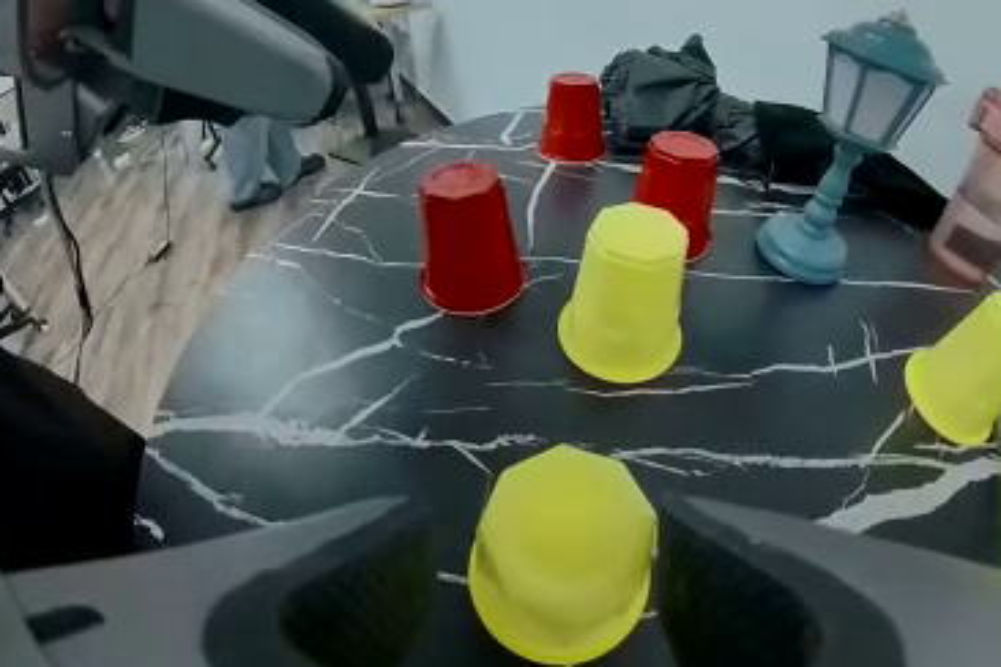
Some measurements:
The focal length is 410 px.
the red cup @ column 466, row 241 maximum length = 9.7 cm
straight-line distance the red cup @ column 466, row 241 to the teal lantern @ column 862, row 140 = 25.5 cm
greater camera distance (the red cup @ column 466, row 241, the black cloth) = the black cloth
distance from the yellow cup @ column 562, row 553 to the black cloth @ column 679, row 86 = 45.4 cm
